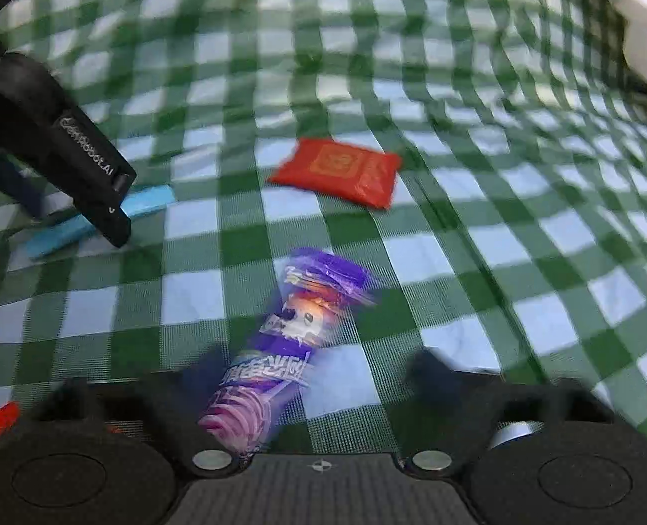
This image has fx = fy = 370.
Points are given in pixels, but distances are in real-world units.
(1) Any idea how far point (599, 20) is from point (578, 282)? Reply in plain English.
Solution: The distance of point (599, 20) from point (578, 282) is about 0.561 metres.
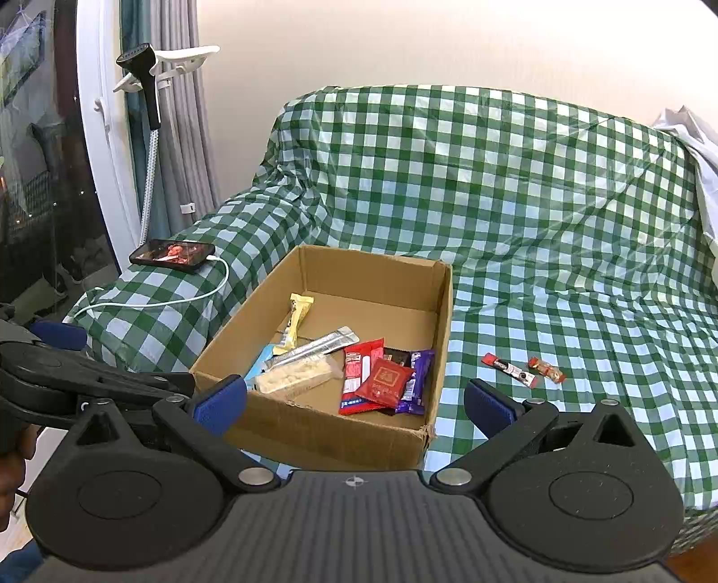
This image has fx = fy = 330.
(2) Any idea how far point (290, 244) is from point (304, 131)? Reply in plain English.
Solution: The distance of point (290, 244) from point (304, 131) is about 0.316 metres.
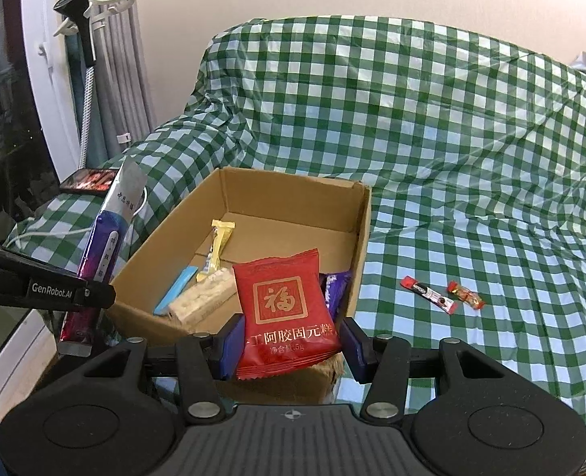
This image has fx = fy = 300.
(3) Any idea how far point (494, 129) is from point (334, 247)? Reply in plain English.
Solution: The distance of point (494, 129) from point (334, 247) is about 0.524 metres.
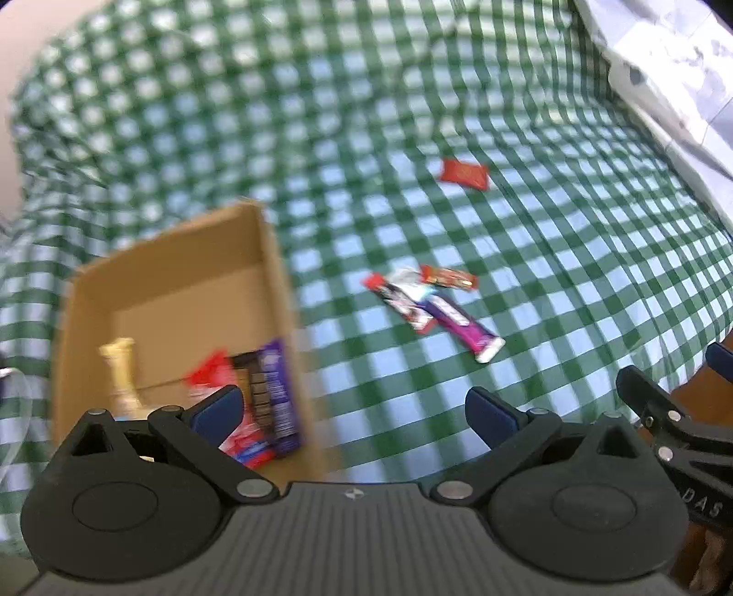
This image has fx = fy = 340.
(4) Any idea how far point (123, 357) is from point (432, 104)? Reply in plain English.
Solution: The distance of point (123, 357) from point (432, 104) is about 0.642 metres.
